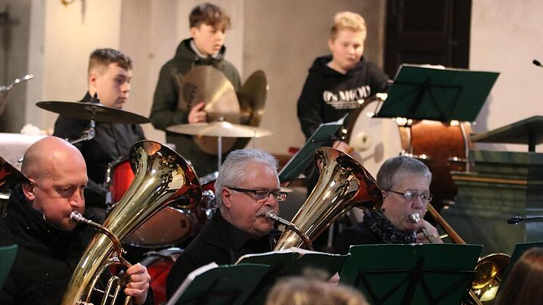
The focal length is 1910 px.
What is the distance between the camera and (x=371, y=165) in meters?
14.3

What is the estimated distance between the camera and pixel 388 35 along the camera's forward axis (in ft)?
65.5

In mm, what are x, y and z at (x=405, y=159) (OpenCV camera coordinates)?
(673, 34, 9606)

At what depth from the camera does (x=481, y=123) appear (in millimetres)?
14646

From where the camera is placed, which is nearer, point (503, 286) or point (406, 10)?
point (503, 286)

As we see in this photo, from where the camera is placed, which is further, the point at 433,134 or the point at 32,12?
the point at 32,12

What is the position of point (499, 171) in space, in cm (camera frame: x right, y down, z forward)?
(137, 12, 1150)

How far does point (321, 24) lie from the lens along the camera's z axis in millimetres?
19758

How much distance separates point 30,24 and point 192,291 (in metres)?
12.3

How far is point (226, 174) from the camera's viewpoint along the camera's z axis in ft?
27.4

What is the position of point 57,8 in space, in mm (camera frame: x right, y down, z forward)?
(-1915, -1286, 17059)

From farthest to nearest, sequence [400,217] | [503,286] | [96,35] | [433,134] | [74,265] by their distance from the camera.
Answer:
[96,35]
[433,134]
[400,217]
[74,265]
[503,286]

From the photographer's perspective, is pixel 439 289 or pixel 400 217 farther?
pixel 400 217

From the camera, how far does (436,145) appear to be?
1406cm

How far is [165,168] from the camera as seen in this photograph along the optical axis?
7713 mm

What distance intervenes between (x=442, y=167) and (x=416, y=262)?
6682 millimetres

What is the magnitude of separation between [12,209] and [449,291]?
1784 millimetres

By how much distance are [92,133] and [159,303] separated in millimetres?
2166

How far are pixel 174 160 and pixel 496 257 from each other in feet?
7.16

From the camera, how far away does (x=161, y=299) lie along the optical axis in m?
9.78

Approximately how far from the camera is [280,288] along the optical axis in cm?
437

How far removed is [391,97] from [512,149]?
2.45 m

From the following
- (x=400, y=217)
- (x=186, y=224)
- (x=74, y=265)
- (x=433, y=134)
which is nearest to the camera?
(x=74, y=265)
